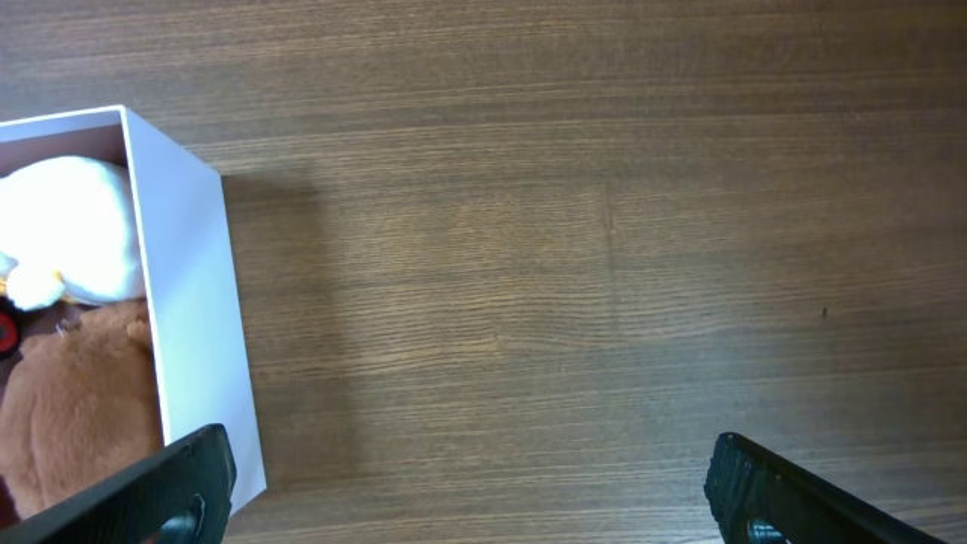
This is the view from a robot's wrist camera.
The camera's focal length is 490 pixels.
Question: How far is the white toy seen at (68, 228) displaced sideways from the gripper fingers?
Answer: 18.6 cm left

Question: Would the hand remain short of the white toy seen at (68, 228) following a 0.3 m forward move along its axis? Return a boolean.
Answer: false

